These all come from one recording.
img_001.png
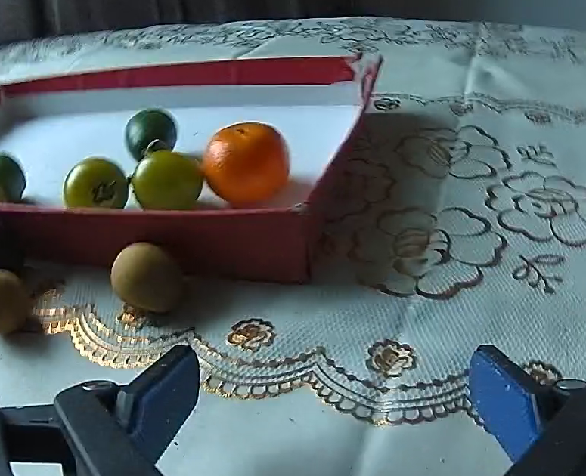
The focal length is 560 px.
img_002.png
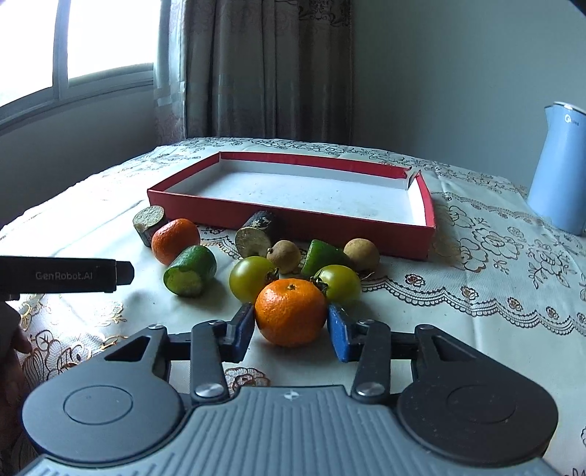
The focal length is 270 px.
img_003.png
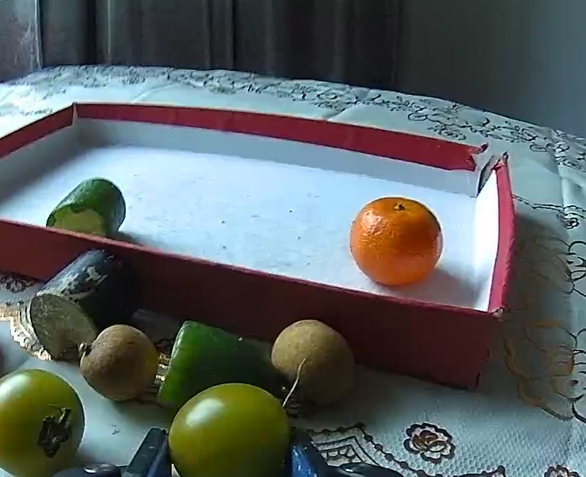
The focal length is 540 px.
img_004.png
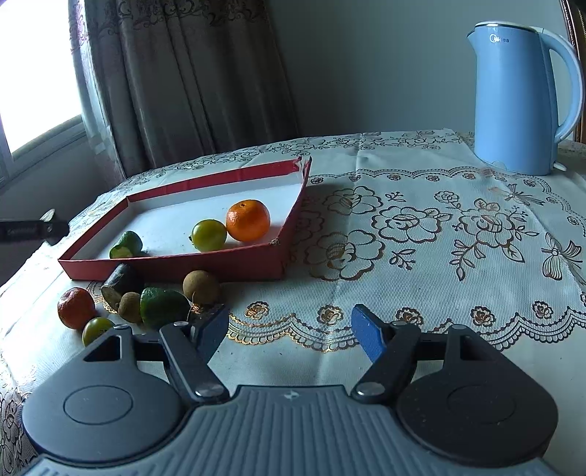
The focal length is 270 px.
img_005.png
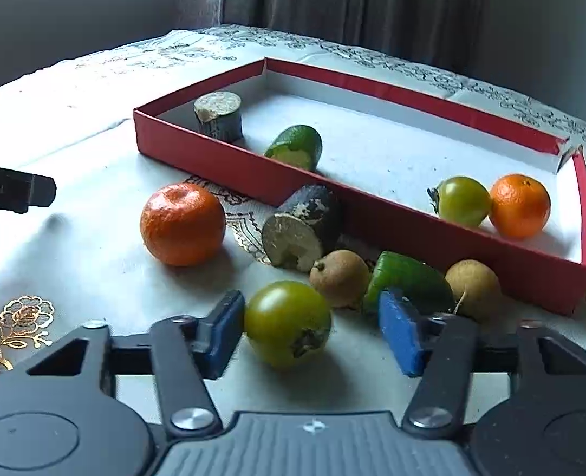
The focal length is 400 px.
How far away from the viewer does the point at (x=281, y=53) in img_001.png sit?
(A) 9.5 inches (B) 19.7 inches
B
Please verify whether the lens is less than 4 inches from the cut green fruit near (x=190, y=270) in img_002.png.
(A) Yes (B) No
B
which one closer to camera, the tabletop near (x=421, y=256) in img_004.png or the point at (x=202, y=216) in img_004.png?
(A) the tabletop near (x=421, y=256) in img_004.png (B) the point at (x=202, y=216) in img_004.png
A
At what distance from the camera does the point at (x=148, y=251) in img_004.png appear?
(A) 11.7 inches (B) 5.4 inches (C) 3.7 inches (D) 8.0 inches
A
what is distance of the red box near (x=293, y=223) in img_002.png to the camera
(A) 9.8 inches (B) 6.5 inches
A
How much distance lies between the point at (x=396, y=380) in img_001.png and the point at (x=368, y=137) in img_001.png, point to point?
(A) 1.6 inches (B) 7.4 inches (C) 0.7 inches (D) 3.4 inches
B
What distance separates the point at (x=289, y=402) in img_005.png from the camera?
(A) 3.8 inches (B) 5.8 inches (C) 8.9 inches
B
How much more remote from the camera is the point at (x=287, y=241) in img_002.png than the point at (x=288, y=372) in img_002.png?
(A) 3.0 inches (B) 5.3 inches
A
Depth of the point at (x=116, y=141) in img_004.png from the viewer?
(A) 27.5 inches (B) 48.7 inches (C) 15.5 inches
A
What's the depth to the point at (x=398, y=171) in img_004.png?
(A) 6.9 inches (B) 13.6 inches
B
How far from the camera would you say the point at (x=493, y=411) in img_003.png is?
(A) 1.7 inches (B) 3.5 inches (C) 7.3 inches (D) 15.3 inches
C
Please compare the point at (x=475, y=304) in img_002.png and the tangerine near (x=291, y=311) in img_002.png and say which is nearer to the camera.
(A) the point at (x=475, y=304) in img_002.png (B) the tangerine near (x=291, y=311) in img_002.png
B
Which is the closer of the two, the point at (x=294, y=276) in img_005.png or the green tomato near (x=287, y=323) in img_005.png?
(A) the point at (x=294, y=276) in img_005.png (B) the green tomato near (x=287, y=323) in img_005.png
B
